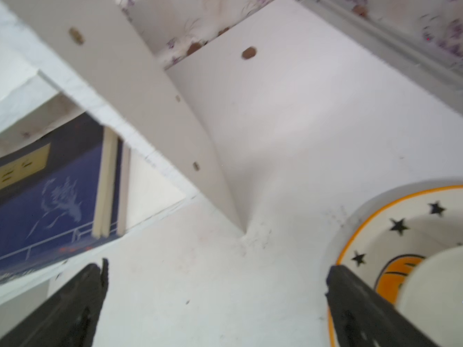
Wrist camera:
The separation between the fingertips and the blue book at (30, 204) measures 21 centimetres.
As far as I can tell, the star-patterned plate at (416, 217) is 20 centimetres from the camera.
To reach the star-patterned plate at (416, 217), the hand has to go right.
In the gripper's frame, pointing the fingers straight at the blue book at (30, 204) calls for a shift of 17 centimetres left and 6 centimetres down.
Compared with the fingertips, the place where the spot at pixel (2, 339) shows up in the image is lower.
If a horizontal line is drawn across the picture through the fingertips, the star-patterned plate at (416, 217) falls above it.
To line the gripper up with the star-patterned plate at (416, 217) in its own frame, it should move 18 centimetres right and 6 centimetres down.
